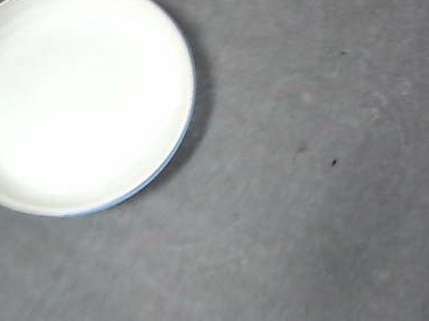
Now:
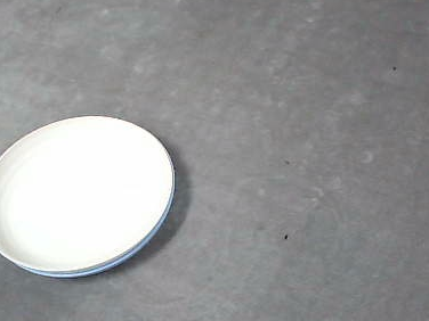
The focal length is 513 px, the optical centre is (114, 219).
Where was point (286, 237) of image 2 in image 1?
[335, 162]
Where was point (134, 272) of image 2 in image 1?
[142, 203]
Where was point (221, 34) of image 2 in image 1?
out of view
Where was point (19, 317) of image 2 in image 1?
[9, 254]
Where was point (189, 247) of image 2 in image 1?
[212, 172]
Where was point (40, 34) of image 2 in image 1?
out of view
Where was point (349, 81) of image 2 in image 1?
out of view
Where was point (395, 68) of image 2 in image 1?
out of view
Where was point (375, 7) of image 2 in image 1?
out of view
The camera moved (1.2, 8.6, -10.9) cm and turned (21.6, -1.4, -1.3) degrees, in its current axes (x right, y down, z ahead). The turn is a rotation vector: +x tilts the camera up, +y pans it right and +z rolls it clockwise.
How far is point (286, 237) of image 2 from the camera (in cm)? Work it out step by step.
Match in image 1: (335, 162)
Lens distortion: small
Without the rotation = (335, 162) rotated by (-21.6, 1.4, 1.3) degrees = (357, 365)
Disparity in y = 365 - 237 = 128 px
Pixels from centre = 365 - 219 = 146 px
Depth = (focal length * move down - pixels from centre * move ahead) / disparity = (513 * 8.6 - 146 * (-10.9)) / 128 = (4411.8 - (-1591.4)) / 128 = 6003.2 / 128 = 46.9 cm
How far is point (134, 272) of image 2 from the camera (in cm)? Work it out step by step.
Match in image 1: (142, 203)
Lens distortion: small
Without the rotation = (142, 203) rotated by (-21.6, 1.4, 1.3) degrees = (155, 405)
Disparity in y = 405 - 272 = 133 px
Pixels from centre = 405 - 219 = 186 px
Depth = (focal length * move down - pixels from centre * move ahead) / disparity = (513 * 8.6 - 186 * (-10.9)) / 133 = (4411.8 - (-2027.4)) / 133 = 6439.2 / 133 = 48.4 cm
